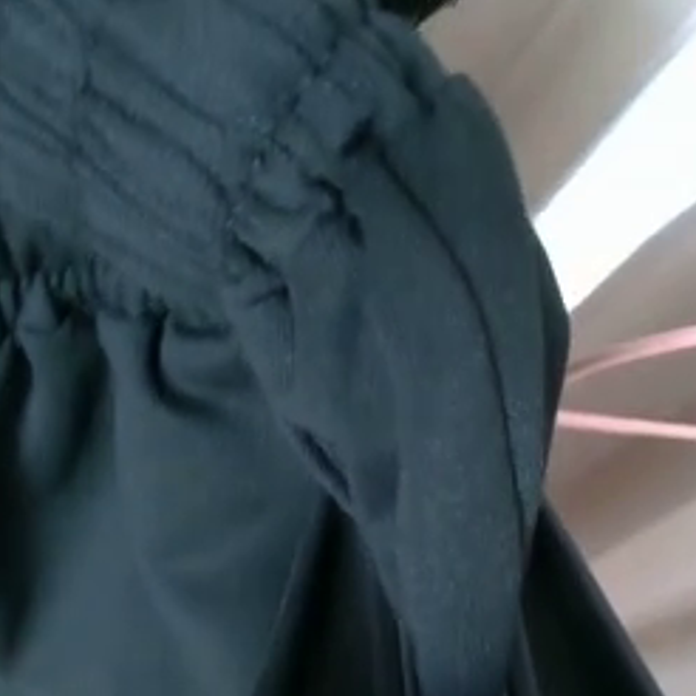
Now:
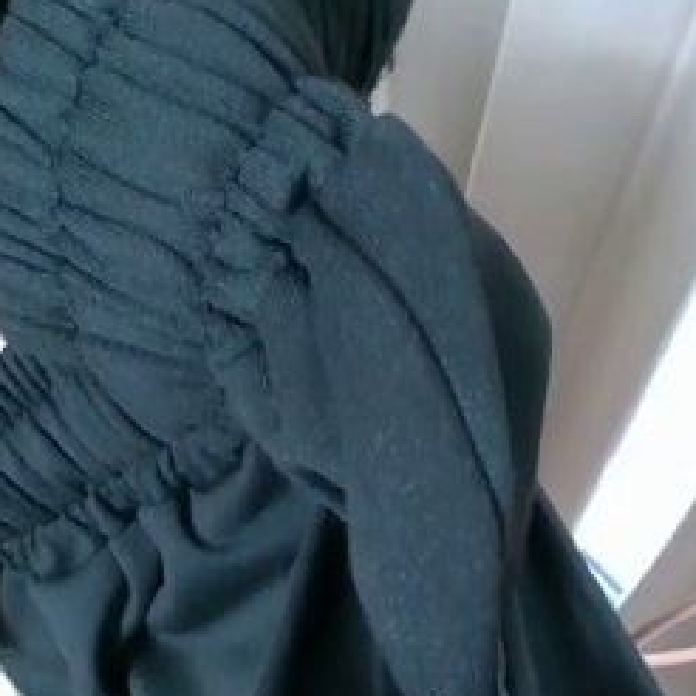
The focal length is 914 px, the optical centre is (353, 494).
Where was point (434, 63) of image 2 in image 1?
out of view
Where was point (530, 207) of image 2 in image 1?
out of view
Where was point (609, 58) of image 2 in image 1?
out of view
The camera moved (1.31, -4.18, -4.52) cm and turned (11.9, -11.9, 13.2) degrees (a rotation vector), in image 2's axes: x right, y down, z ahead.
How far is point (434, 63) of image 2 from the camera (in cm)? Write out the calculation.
In image 1: out of view, so can't triangulate
Depth ≈ 88.4 cm
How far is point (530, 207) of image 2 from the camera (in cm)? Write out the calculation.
In image 1: out of view, so can't triangulate
Depth ≈ 85.2 cm
